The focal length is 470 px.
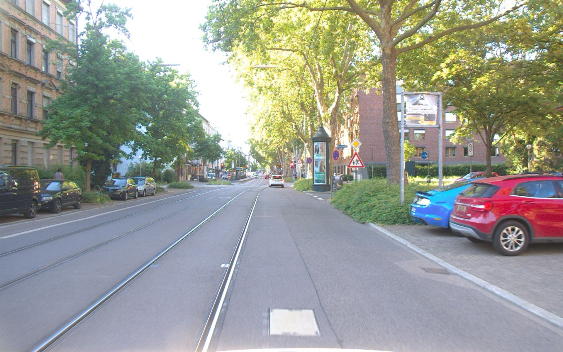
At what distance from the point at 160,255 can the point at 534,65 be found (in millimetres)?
18349

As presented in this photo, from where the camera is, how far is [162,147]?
43.1 metres

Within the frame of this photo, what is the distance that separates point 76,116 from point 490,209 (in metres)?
22.4

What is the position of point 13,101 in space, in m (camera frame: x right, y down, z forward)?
(-17.82, -4.45, 30.95)

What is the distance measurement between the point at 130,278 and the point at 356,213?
1094 centimetres

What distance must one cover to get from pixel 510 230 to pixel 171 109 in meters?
36.8

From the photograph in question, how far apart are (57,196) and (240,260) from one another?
1594 cm

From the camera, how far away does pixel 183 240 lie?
10830 millimetres

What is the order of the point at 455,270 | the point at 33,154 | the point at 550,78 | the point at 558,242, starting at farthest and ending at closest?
1. the point at 33,154
2. the point at 550,78
3. the point at 558,242
4. the point at 455,270

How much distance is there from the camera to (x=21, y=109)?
31152 millimetres

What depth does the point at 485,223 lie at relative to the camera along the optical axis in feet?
30.7

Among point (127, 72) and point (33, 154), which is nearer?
point (127, 72)

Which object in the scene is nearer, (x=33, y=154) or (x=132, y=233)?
(x=132, y=233)

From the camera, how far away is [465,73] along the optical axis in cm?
2971

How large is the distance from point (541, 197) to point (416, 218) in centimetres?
363

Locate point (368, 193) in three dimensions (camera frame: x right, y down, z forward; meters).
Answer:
(2.96, 0.70, 17.02)

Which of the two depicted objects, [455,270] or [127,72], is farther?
[127,72]

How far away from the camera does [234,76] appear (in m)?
45.2

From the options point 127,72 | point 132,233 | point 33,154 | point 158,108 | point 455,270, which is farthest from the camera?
point 158,108

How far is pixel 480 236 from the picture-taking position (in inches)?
375

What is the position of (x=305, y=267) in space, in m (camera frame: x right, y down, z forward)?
(0.31, 1.47, 7.71)

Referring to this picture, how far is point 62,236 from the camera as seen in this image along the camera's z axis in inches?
461

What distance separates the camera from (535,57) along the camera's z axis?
22.1 metres
